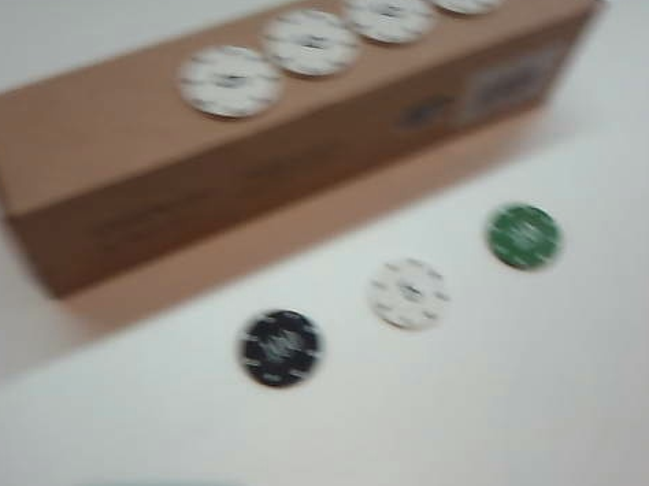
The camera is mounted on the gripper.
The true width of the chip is 40 mm.
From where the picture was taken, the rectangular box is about 276 mm away.
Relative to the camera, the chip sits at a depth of 327 mm.
